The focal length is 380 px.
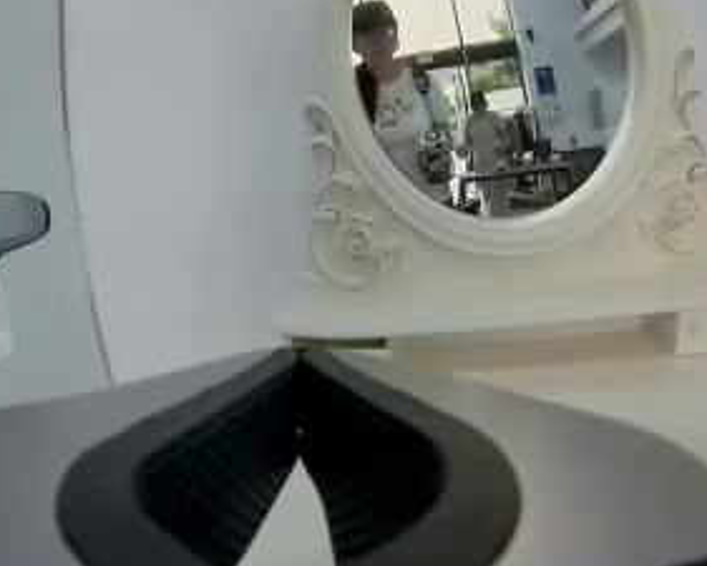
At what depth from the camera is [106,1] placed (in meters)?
0.610

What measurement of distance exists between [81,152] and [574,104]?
1067mm

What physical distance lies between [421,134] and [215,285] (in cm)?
50.8

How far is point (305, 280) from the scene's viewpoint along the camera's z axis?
0.664 meters

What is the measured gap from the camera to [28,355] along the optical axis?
0.727 m

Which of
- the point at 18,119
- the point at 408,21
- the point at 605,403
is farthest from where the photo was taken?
the point at 18,119

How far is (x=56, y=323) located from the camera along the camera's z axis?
0.799 meters

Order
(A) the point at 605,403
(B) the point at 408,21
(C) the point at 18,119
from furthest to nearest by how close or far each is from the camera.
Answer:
(C) the point at 18,119
(B) the point at 408,21
(A) the point at 605,403

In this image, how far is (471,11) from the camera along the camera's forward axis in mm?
505

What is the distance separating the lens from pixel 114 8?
2.009ft

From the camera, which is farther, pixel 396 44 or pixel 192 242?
pixel 192 242

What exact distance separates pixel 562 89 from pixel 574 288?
1.010 feet

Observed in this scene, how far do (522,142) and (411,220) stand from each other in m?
0.221

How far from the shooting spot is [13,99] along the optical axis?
59.4 centimetres

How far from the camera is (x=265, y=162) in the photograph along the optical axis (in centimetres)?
65.8

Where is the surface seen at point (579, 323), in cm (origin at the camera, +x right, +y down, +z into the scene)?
(29.7, 6.5, 49.4)

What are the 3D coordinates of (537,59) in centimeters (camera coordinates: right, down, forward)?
(30.8, -33.5, 51.5)

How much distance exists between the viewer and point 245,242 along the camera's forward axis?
72.4cm

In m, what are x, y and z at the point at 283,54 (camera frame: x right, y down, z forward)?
(-0.119, -0.399, 0.578)

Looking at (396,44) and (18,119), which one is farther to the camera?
(18,119)

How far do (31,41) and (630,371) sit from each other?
1.343 metres

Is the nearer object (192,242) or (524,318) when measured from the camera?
(524,318)

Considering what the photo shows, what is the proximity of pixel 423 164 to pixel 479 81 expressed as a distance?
164 mm
